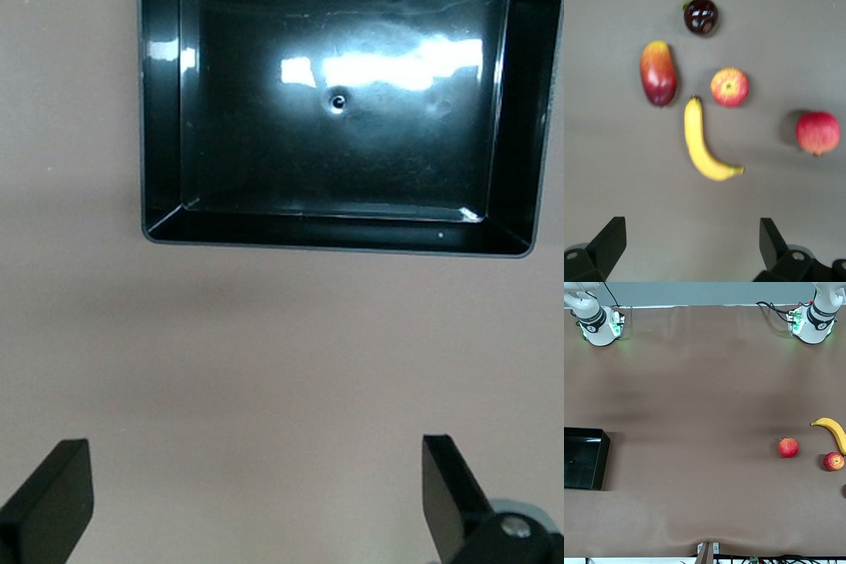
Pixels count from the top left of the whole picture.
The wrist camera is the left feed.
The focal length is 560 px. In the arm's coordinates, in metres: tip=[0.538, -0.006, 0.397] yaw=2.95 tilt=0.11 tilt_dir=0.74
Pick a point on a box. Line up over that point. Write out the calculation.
Box: pixel (157, 80)
Spot straight below the gripper: (304, 226)
Error right in the picture ≈ -0.127 m
Error up in the picture ≈ 0.131 m
Picture right, in the arm's axes = (cos(yaw), sin(yaw)) = (cos(2.95), sin(2.95)) = (-0.982, 0.190)
Picture up, in the arm's axes = (-sin(yaw), cos(yaw)) = (-0.190, -0.982)
Move = error right · picture right + error up · picture up = -0.127 · (-0.982, 0.190) + 0.131 · (-0.190, -0.982) = (0.100, -0.153) m
New position = tip + move = (0.538, -0.006) + (0.100, -0.153) = (0.638, -0.159) m
Distance to move = √(0.100² + (-0.153)²) = 0.183 m
Lined up to begin with (within 0.02 m)? 0.183 ≥ 0.02, so no
